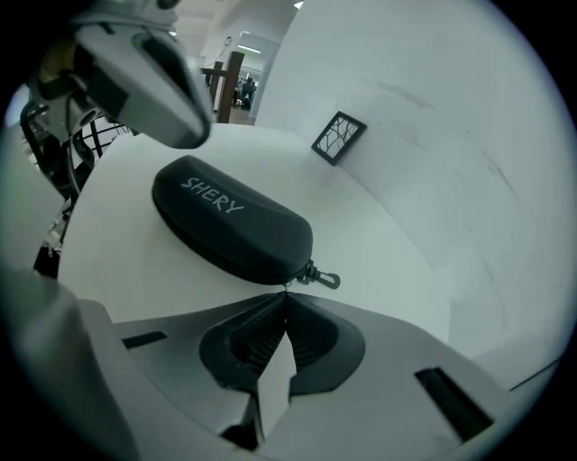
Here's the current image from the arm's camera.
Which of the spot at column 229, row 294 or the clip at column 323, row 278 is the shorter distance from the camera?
The spot at column 229, row 294

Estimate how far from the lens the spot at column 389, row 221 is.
29.4 centimeters

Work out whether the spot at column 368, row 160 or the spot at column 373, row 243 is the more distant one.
The spot at column 368, row 160

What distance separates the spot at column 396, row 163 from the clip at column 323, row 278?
34.8 centimeters

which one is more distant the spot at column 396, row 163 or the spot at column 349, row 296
The spot at column 396, row 163

